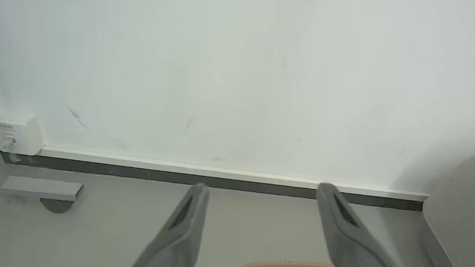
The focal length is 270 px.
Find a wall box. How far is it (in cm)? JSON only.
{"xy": [15, 131], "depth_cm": 60.7}
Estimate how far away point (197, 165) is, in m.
0.731
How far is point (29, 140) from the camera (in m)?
0.628
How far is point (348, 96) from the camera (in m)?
0.612
